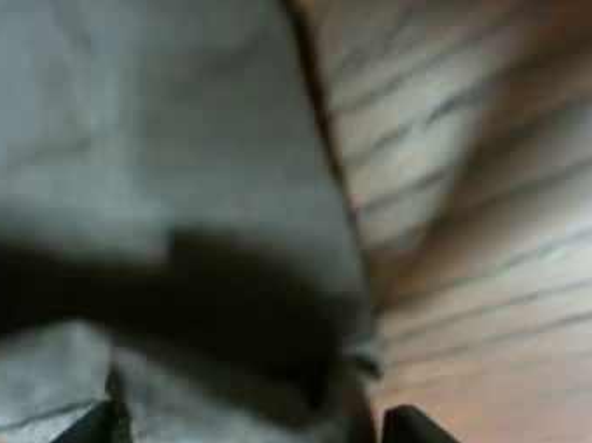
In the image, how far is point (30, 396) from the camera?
0.087 meters

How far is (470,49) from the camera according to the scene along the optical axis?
0.225 feet

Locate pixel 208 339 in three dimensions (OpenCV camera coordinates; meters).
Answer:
(-0.017, 0.023, 0.108)

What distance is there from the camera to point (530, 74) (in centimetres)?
6.9

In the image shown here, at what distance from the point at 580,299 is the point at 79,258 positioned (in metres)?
0.085

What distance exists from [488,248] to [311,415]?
38 millimetres

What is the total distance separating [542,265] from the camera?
90mm

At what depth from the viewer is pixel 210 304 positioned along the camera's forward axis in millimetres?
102

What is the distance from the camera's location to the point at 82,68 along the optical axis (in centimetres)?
7.3

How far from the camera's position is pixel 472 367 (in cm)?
11.2

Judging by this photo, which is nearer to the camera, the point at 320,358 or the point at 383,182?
the point at 383,182

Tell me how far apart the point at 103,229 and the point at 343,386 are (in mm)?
49

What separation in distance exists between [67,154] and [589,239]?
3.07 inches

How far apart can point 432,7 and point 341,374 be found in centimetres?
6.3

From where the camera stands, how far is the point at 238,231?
90 millimetres

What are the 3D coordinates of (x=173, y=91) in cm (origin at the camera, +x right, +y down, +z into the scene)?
(-1.6, -1.7, 7.4)

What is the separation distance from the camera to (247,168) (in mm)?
81

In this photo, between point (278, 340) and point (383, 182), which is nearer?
point (383, 182)

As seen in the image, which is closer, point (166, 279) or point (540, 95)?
point (540, 95)

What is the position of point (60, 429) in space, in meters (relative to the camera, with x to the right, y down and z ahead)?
(-0.039, 0.035, 0.091)

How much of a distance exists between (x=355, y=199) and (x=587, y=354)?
5.2cm
